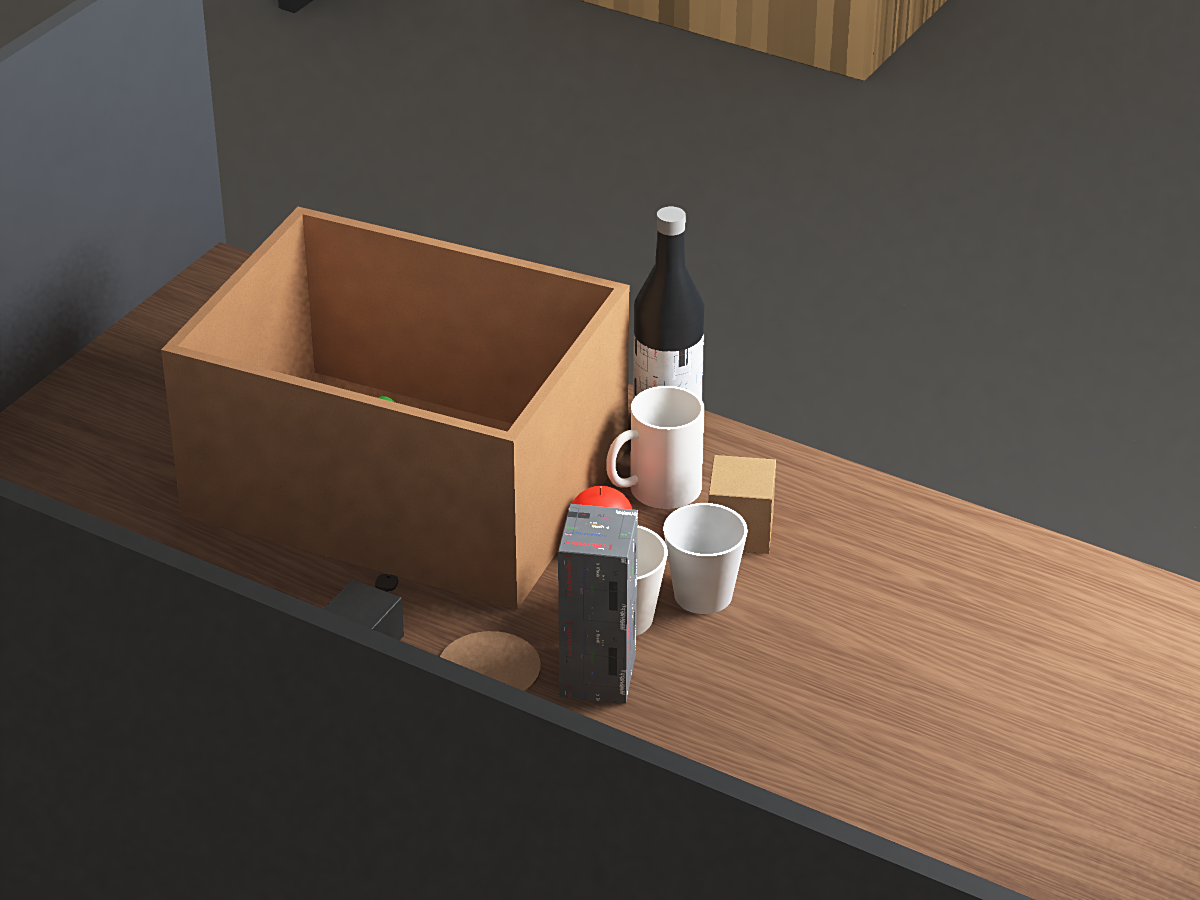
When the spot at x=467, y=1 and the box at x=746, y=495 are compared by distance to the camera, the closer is the box at x=746, y=495.
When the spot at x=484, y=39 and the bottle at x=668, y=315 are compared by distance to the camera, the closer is the bottle at x=668, y=315.
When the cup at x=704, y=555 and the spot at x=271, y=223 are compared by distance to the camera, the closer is the cup at x=704, y=555.
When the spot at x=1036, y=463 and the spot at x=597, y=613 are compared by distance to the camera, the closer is the spot at x=597, y=613.
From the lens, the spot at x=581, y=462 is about 2.87m away.
